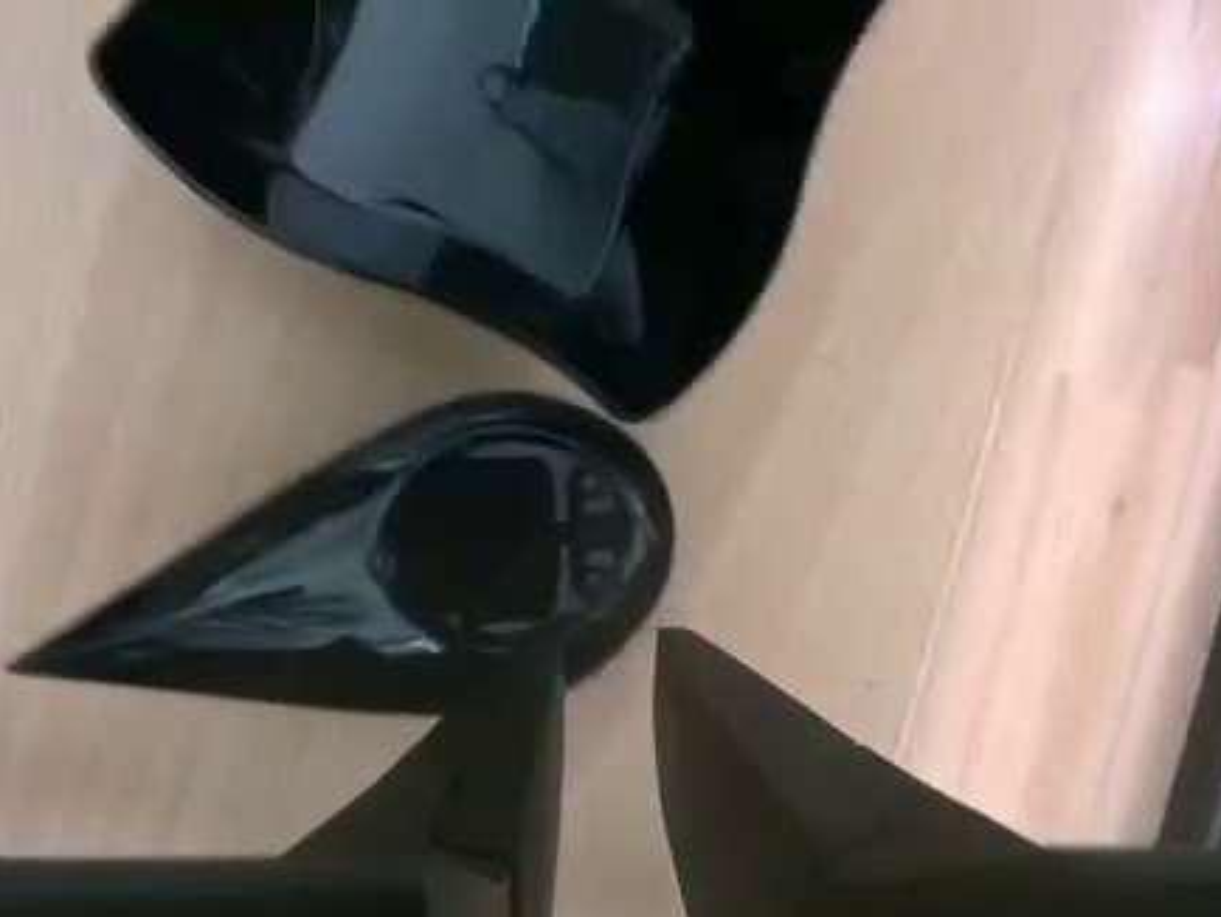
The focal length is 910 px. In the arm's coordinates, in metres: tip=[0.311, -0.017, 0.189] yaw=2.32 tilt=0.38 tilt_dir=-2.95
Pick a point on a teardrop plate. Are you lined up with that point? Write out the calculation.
Teardrop plate: at (398, 558)
Going straight down, the gripper lands at: (525, 606)
Error right in the picture ~ -0.023 m
Error up in the picture ~ 0.010 m
Picture right, in the arm's axes = (cos(yaw), sin(yaw)) = (cos(2.32), sin(2.32)) = (-0.681, 0.732)
Picture up, in the arm's axes = (-sin(yaw), cos(yaw)) = (-0.732, -0.681)
Move = error right * picture right + error up * picture up = -0.023 * (-0.681, 0.732) + 0.010 * (-0.732, -0.681) = (0.008, -0.024) m
Target = tip + move = (0.311, -0.017) + (0.008, -0.024) = (0.319, -0.041) m
Length of the move = sqrt(0.008**2 + (-0.024)**2) = 0.025 m
Lined up (within 0.02 m)? 0.025 >= 0.02, so no
